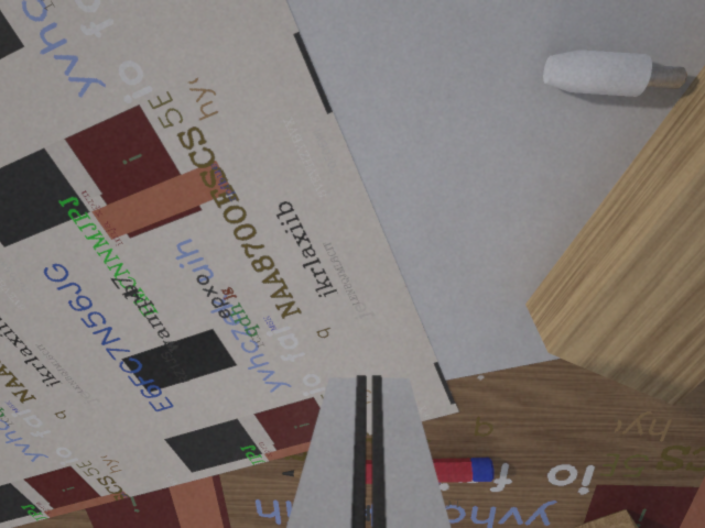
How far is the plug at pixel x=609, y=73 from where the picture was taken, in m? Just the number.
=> 0.119
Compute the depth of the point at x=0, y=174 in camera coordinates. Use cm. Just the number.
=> 15.3
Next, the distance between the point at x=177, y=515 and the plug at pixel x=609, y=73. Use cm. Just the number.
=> 25.1
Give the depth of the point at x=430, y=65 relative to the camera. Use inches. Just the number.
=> 5.1
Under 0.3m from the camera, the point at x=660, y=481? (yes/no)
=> yes
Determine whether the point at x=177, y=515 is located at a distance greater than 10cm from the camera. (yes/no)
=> yes
